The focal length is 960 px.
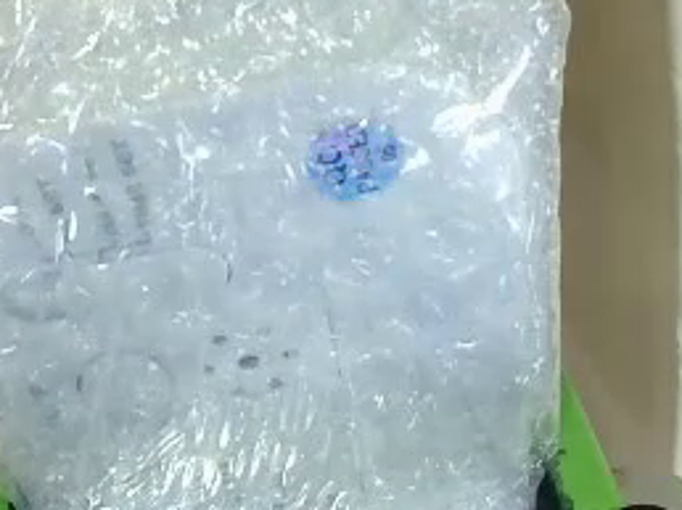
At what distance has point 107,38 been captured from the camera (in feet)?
0.30

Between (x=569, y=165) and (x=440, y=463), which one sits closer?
(x=440, y=463)

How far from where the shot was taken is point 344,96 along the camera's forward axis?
3.62 inches

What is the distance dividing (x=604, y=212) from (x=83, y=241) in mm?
150

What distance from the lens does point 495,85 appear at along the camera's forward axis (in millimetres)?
95

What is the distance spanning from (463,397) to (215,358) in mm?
31

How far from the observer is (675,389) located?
209mm

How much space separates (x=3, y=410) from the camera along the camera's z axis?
107 millimetres

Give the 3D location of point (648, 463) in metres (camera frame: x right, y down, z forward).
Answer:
(0.082, 0.056, 0.242)

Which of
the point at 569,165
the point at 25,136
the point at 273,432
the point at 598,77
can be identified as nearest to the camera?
the point at 25,136

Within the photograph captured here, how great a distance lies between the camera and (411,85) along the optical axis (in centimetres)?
9.3

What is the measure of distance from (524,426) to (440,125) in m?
0.05

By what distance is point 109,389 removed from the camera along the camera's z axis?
10.7cm

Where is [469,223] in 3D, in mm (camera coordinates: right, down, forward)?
(14, -3, 103)

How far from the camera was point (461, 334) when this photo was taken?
11.1 centimetres

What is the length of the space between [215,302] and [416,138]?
0.03 m

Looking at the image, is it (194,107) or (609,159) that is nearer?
(194,107)

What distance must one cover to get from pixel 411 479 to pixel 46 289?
54 mm

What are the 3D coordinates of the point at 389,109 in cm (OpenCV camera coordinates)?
(0.5, -1.4, 9.4)

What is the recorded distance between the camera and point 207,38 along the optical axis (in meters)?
0.09

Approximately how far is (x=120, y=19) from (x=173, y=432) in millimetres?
49

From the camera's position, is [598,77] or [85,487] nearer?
[85,487]

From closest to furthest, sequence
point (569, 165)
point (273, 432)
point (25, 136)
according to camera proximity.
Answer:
point (25, 136)
point (273, 432)
point (569, 165)
